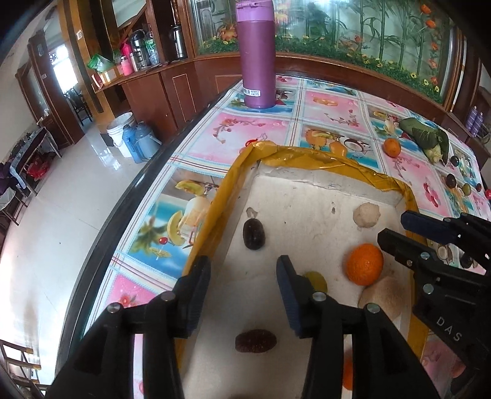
If y grows downward from the top of the photo, does the tall purple bottle @ (257, 58) have a bigger y than the dark plum-like fruit @ (254, 236)?
no

To focus on the tall purple bottle @ (257, 58) instead of the dark plum-like fruit @ (254, 236), should a photographer set the lens farther or nearer?
farther

If a level laser beam moves upward across the image from its bottom, which of the dark plum-like fruit @ (254, 236) or the tall purple bottle @ (257, 58) does it cross first?
the dark plum-like fruit

